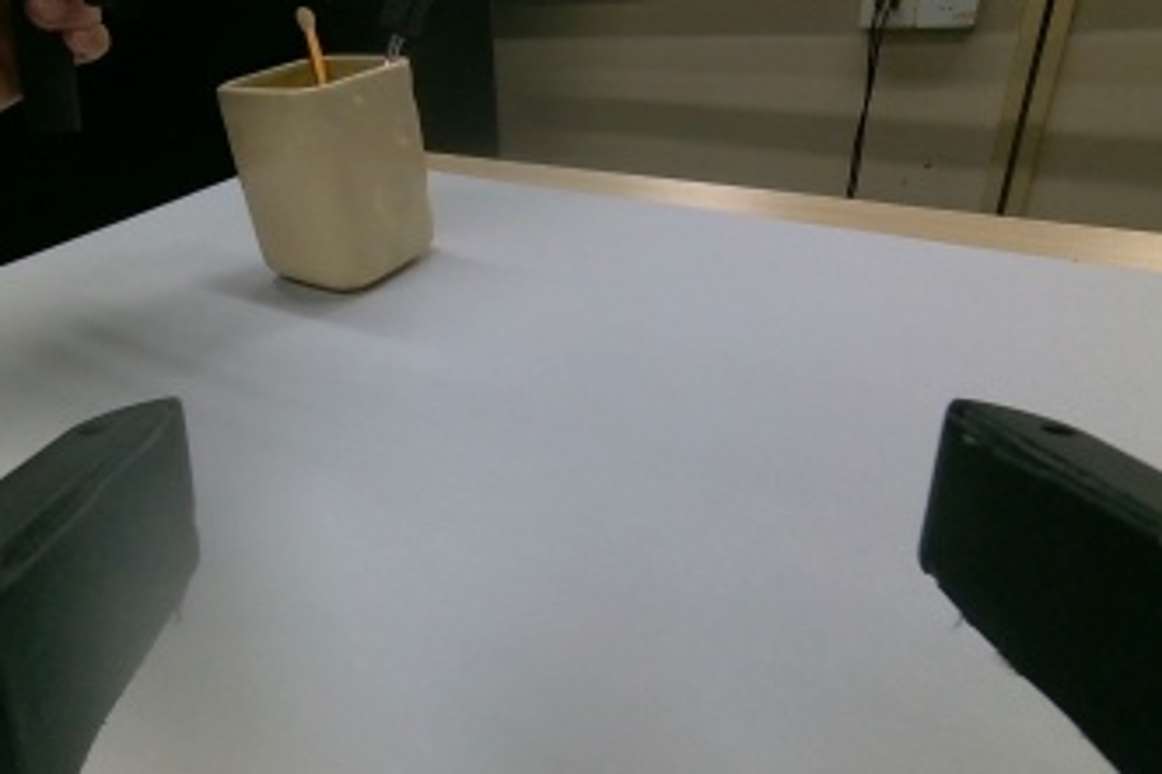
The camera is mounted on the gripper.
- teleop here, will the cup at (x=330, y=169) fit between the pads at 150 mm open? True or false?
- True
- From this vantage point, how far off is the cup at (x=330, y=169), in millimeters?
- 380 mm
